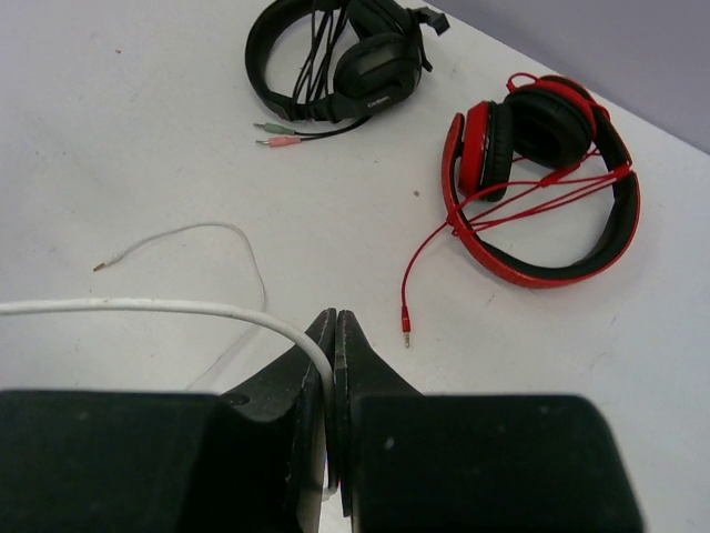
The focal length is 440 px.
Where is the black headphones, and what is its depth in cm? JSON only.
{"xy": [378, 72], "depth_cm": 41.0}
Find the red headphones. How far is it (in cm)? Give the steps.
Location: (550, 121)
Edge pixels: (482, 102), (599, 272)
Apparent size = sqrt((599 - 482)^2 + (272 - 102)^2) = 206 px
Actual size ≈ 17.6 cm
Distance from the camera = focal length * actual size / apparent size = 440 * 17.6 / 206 = 37.6 cm
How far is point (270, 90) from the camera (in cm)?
45.8
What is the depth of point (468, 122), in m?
0.374
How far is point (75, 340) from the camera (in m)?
0.410
